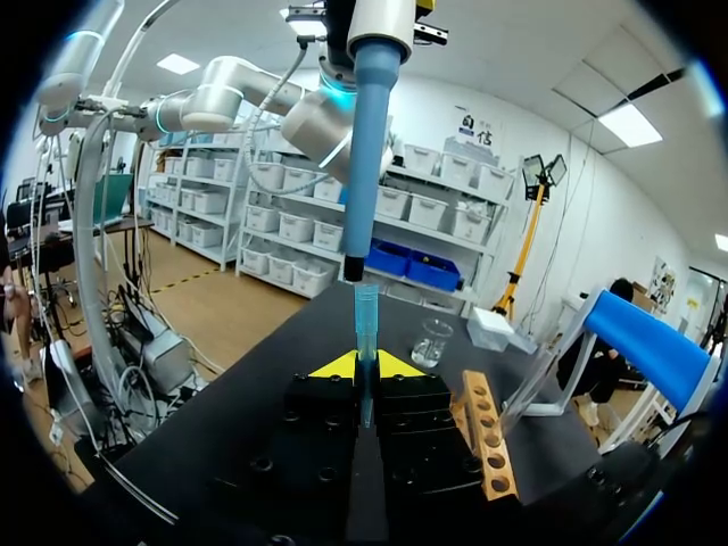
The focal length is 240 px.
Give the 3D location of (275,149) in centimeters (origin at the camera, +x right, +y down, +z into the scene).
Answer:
(-88.2, -111.3, 197.2)

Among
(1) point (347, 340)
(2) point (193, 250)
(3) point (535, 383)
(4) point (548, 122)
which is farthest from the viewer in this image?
(2) point (193, 250)

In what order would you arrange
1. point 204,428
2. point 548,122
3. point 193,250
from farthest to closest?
point 193,250 > point 548,122 > point 204,428

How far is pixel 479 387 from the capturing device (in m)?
0.27

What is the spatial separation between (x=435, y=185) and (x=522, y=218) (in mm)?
990

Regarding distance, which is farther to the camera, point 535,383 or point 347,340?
point 347,340

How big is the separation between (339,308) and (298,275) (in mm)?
1590

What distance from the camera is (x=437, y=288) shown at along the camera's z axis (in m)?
1.83

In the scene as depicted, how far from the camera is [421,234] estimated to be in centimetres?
236.0

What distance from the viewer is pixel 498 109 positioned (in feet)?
6.20

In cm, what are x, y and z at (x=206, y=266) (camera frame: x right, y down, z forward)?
(-183.0, 0.2, 226.9)

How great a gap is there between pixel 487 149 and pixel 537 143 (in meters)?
0.66

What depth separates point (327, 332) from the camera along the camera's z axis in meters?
0.49

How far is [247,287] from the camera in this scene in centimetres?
213.7

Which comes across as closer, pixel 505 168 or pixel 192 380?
pixel 192 380

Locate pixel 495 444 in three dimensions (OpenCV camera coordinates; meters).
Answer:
(0.131, 0.184, 0.172)

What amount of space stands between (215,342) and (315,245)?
1.20 meters

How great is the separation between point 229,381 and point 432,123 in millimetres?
2578

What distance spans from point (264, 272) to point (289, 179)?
0.93m

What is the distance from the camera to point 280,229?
2115 mm

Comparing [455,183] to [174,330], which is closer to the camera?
[174,330]

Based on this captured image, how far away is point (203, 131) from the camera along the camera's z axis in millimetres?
390

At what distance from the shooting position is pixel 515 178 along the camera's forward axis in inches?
63.23
